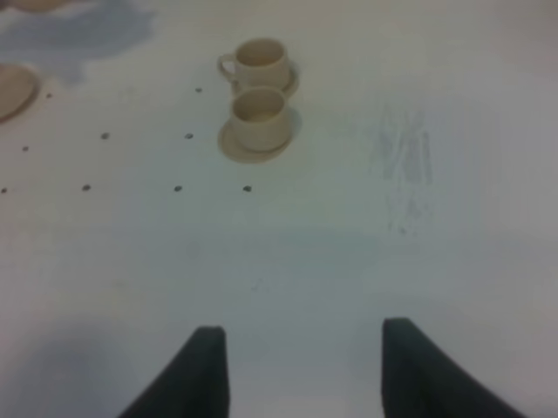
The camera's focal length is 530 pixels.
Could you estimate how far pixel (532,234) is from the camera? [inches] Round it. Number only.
16

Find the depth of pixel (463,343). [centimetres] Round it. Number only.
35

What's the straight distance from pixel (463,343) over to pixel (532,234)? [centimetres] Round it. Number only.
11

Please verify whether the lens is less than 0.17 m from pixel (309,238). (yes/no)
no

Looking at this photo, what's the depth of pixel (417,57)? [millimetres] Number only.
566

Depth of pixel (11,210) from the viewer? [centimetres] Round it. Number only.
48

